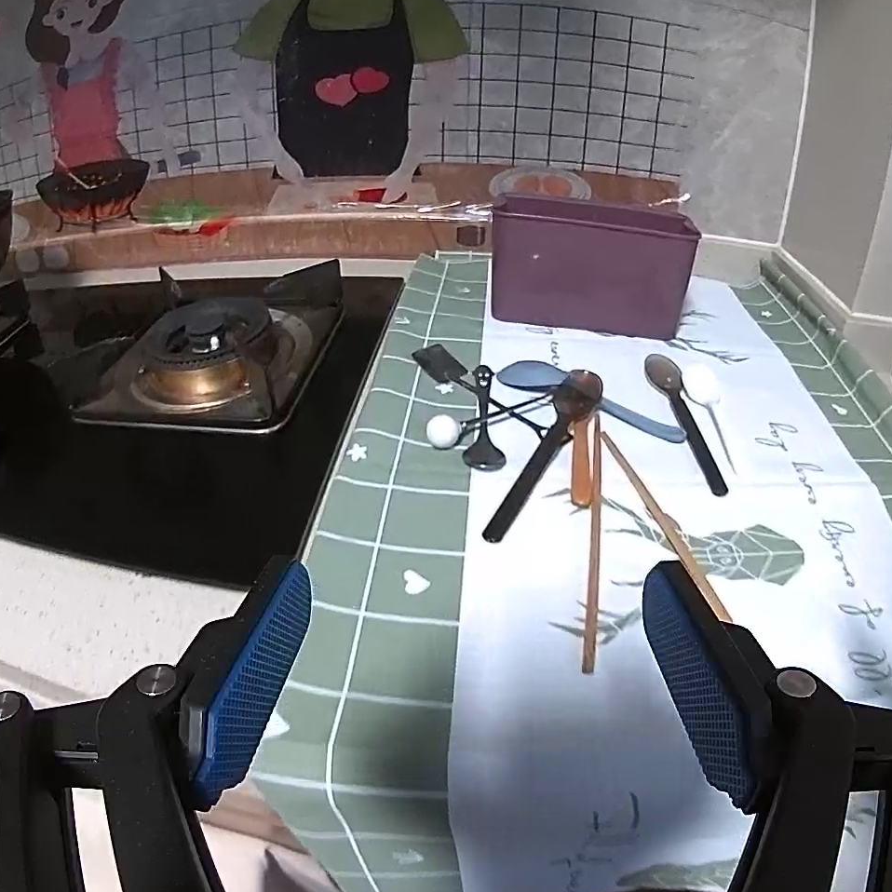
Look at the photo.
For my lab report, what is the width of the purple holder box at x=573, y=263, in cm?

Around 17.9 cm, I'd say.

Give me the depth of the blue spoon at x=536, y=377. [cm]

Somewhere near 43.9 cm.

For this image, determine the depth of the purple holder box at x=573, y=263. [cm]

Roughly 49.2 cm.

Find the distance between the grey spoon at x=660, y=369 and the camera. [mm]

Depth: 459 mm.

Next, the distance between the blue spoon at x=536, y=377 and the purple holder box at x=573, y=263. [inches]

About 4.9 in.

